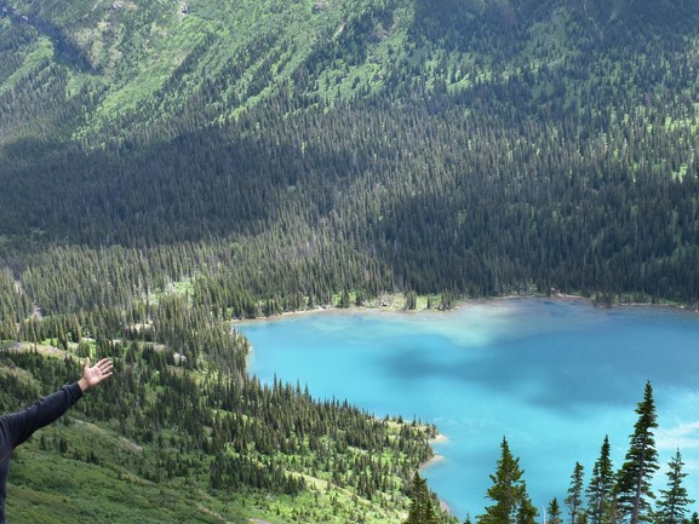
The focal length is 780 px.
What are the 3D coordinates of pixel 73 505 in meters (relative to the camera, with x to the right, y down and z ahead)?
(-28.16, 24.76, 76.19)

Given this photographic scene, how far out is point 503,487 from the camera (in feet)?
114

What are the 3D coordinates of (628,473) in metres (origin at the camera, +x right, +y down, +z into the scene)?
(18.61, 14.32, 52.87)

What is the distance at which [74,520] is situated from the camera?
70.9m

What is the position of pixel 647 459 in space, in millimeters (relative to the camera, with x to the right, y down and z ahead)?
(19717, 13221, 52496)

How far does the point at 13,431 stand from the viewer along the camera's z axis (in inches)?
420

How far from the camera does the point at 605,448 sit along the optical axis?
197ft

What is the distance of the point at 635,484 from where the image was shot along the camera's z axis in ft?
173

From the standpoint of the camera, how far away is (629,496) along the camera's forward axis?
5553 centimetres

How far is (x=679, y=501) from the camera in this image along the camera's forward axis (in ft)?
171

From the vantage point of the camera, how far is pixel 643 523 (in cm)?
6672

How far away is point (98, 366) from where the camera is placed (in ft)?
36.8
